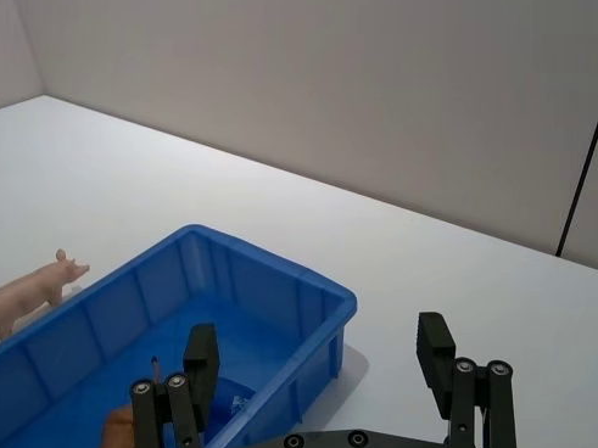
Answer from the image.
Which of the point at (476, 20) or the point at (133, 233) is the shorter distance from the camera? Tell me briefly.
The point at (476, 20) is nearer.
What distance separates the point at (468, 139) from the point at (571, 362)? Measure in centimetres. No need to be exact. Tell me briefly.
23 cm or so.
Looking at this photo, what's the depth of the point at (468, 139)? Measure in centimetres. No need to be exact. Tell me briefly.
I'd estimate 49 cm.
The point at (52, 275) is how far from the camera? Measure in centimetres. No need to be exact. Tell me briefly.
Close to 43 cm.
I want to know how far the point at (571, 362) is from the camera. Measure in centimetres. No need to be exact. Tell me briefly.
I'd say 37 cm.
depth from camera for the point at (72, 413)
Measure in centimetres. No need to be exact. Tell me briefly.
About 35 cm.
